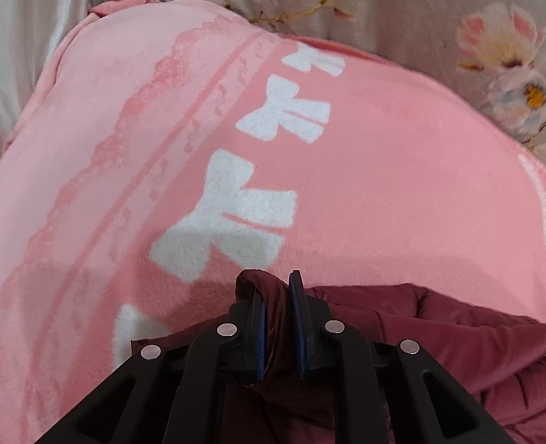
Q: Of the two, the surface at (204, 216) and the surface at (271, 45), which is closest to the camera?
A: Of the surface at (204, 216) and the surface at (271, 45), the shallower in depth is the surface at (204, 216).
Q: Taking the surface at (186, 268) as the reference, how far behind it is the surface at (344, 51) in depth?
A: Depth-wise, the surface at (344, 51) exceeds the surface at (186, 268) by 203 mm.
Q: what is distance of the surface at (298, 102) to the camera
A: The z-distance from the camera to the surface at (298, 102) is 271 mm.
